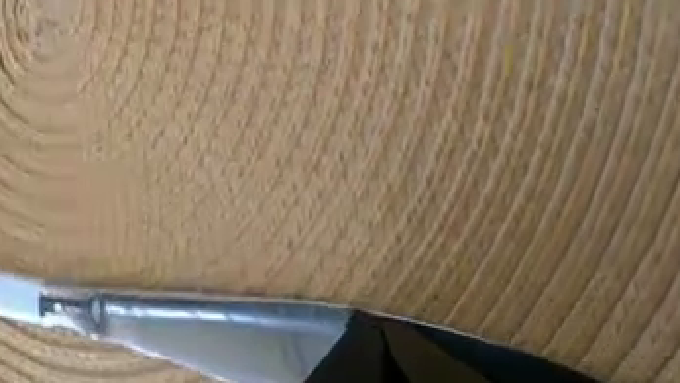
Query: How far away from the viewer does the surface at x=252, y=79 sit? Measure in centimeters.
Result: 11.7 centimeters
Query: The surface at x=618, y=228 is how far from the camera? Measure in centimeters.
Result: 9.1 centimeters
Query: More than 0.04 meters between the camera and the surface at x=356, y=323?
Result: Yes
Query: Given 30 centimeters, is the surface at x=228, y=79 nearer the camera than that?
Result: Yes
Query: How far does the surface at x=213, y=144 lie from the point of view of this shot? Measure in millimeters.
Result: 121 millimeters
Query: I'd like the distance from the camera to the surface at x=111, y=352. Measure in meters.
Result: 0.132 meters
